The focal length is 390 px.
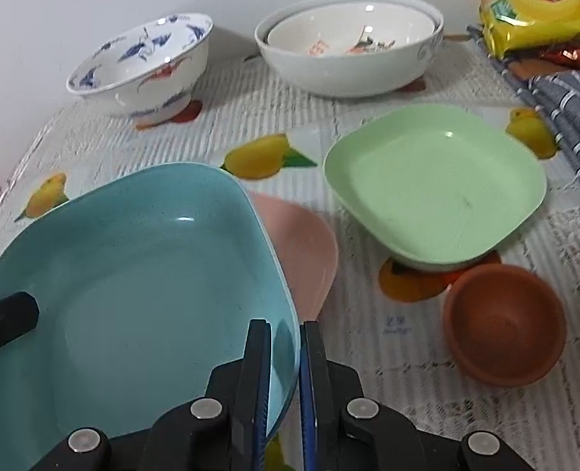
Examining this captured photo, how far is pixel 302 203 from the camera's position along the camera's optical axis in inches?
11.69

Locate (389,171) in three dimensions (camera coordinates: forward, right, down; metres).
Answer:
(0.301, 0.079, -0.050)

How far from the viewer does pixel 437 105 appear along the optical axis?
300mm

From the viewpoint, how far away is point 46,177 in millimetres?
399

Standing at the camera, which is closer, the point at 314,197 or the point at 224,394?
the point at 224,394

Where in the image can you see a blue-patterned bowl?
(142, 67)

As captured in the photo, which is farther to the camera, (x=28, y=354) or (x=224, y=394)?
(x=28, y=354)

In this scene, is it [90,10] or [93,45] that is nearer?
[90,10]

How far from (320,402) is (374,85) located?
1.035ft

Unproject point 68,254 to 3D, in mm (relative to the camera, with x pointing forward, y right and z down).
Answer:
(178, -113, 10)

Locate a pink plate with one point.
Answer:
(301, 244)

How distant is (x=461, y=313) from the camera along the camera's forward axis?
19.7 centimetres

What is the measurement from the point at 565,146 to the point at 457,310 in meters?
0.205

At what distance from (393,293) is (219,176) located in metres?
0.134

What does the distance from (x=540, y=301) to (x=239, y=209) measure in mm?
169

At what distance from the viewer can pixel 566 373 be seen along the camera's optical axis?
17.7cm

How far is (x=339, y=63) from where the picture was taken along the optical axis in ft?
1.012

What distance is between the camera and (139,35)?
44.3 centimetres

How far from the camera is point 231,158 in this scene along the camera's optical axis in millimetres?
331

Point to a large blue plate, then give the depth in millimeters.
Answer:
(148, 283), 167 millimeters

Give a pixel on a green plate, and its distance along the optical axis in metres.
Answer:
[435, 181], 0.285 metres
